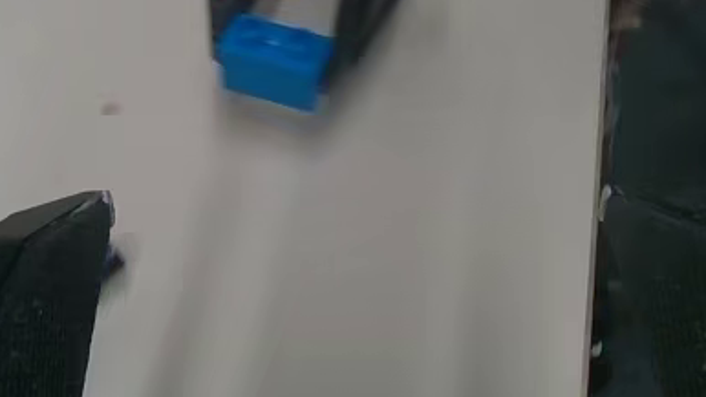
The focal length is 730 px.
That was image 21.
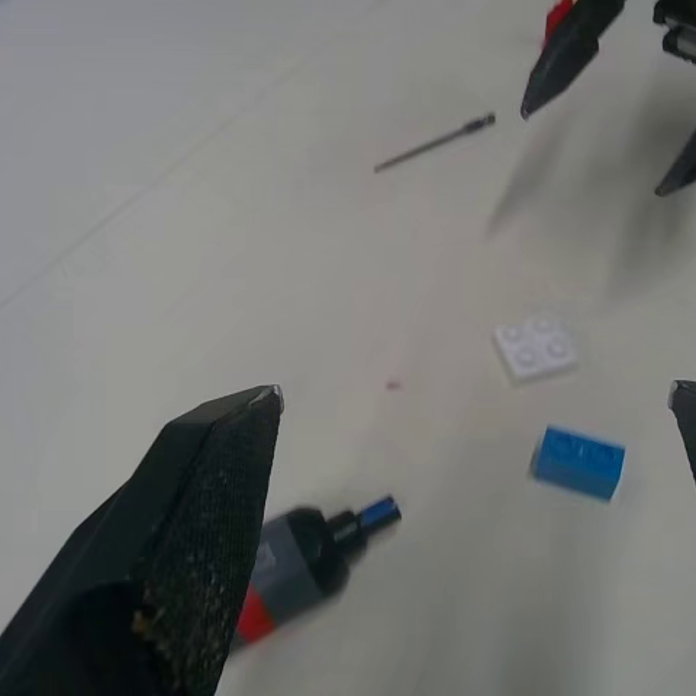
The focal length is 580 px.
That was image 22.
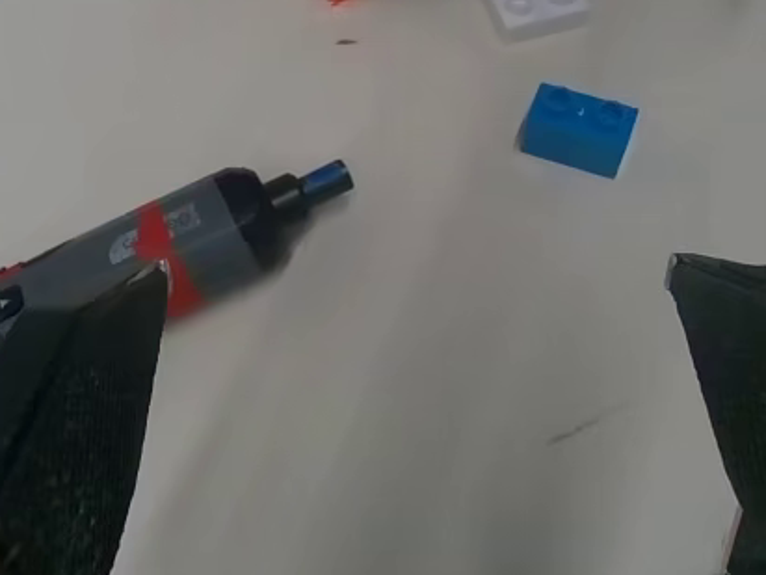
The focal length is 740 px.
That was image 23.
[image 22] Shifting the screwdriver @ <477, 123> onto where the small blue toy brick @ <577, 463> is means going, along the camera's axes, 2.5 cm right, 20.5 cm down and 18.7 cm back.
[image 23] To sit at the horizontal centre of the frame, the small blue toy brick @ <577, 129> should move left.
